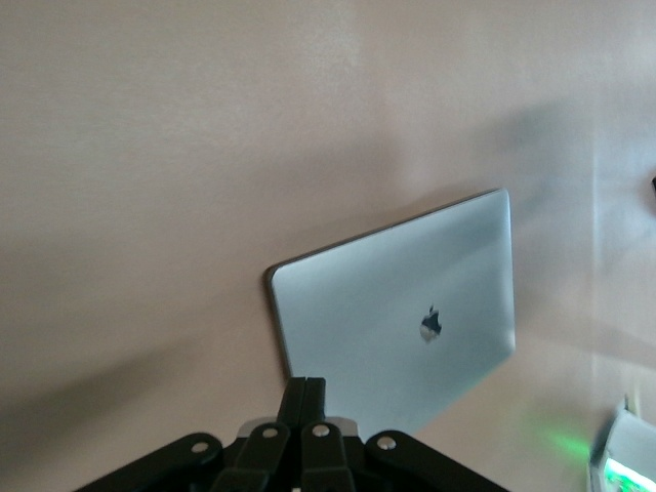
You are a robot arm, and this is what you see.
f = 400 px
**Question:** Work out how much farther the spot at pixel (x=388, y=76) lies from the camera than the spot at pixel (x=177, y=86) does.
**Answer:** 0.098 metres

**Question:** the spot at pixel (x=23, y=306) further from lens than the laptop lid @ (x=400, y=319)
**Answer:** no

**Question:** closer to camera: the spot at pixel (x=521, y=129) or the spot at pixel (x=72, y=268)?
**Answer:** the spot at pixel (x=72, y=268)

